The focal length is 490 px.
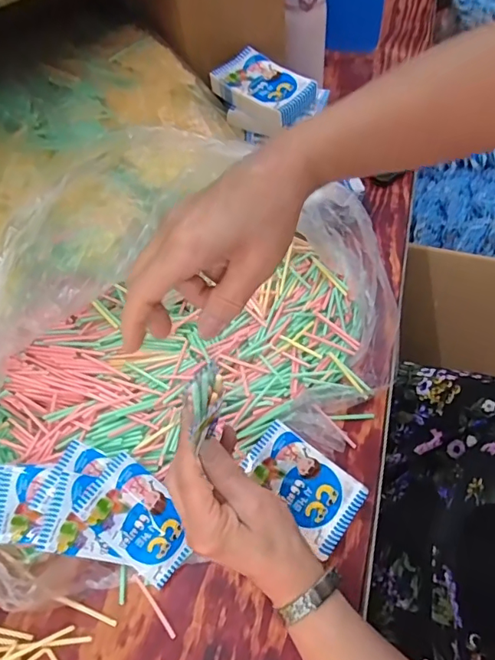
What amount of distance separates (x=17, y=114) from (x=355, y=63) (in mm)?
550

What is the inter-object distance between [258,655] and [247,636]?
0.051 feet

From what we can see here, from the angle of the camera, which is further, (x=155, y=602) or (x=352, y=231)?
(x=352, y=231)

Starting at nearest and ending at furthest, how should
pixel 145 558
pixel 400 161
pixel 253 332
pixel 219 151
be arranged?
pixel 400 161 < pixel 145 558 < pixel 219 151 < pixel 253 332

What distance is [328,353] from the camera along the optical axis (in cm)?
51.2

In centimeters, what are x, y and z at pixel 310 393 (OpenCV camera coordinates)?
(6.4, 6.4, 48.9)

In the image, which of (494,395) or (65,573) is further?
(494,395)

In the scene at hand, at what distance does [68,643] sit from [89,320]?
29.4cm

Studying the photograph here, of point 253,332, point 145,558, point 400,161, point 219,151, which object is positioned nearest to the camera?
point 400,161

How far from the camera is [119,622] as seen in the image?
16.83 inches

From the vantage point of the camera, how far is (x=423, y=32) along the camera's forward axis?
85.2 cm

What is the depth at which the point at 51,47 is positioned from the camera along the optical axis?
57.3 cm

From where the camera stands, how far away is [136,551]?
430mm

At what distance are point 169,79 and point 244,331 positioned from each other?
0.314 meters

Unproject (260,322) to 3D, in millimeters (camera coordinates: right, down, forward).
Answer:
(14, -8, 528)

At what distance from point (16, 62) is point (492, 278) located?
2.208 ft

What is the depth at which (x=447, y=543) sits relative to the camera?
42.3 centimetres

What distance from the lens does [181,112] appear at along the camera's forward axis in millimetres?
544

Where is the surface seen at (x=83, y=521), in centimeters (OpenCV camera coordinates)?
(-13.7, 16.1, 42.1)

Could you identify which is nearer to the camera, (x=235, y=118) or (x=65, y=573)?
(x=65, y=573)

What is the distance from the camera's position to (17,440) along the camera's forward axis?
478mm

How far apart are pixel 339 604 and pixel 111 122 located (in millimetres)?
521

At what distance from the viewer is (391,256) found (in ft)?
1.943
